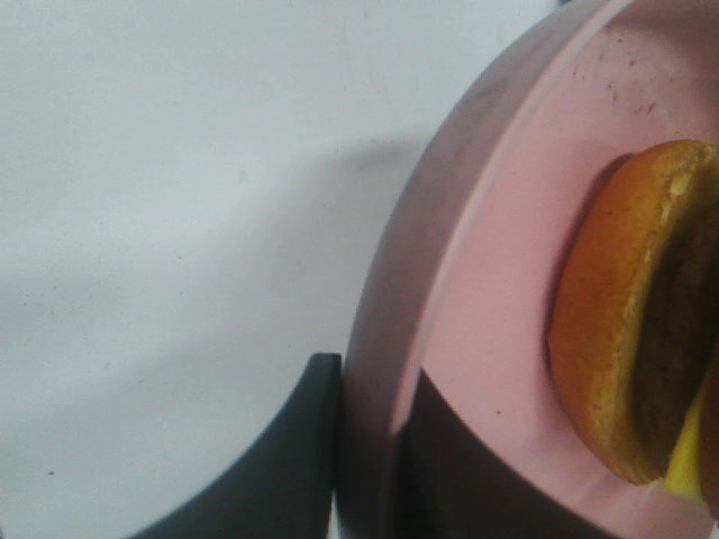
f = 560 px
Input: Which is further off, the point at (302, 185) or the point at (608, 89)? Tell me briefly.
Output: I think the point at (302, 185).
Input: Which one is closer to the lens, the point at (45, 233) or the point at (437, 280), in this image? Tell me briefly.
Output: The point at (437, 280) is closest.
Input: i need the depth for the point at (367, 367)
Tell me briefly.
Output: The point at (367, 367) sits about 9.2 centimeters away.
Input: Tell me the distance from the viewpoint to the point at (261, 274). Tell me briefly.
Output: Looks like 25.2 centimeters.
